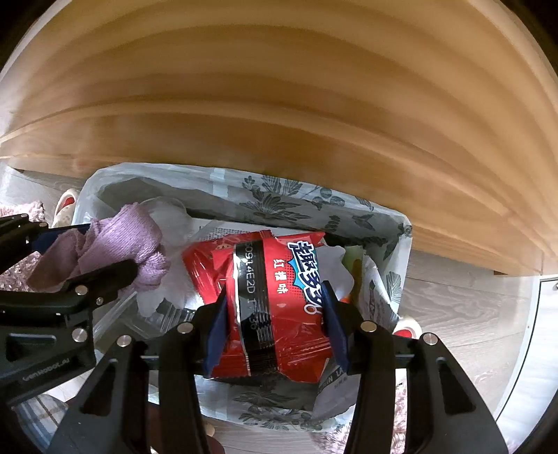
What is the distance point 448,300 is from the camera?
332 millimetres

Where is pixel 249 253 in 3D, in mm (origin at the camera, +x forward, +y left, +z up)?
(101, 14, -10)

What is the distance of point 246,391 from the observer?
0.161m

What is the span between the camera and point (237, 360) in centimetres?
8.4

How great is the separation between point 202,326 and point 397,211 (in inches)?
5.25

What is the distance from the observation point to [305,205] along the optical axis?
140mm

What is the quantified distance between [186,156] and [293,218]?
91 millimetres

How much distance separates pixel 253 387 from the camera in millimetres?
167

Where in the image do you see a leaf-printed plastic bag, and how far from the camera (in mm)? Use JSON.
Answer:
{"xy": [279, 202], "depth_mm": 144}

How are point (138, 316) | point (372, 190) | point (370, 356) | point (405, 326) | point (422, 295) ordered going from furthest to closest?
point (422, 295) > point (405, 326) > point (138, 316) > point (372, 190) > point (370, 356)

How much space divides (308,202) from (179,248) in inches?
5.08

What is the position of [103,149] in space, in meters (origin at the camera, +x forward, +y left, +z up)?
(0.120, 0.140, 0.065)

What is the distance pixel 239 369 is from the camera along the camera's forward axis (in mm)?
84

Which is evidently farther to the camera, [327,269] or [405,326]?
[405,326]

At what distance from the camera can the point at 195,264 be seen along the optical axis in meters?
0.178

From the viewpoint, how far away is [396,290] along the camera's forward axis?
0.124 metres

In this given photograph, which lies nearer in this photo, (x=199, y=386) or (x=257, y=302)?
(x=257, y=302)

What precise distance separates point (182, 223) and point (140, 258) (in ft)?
0.286

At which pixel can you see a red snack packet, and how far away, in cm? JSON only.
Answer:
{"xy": [268, 303], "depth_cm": 9.0}
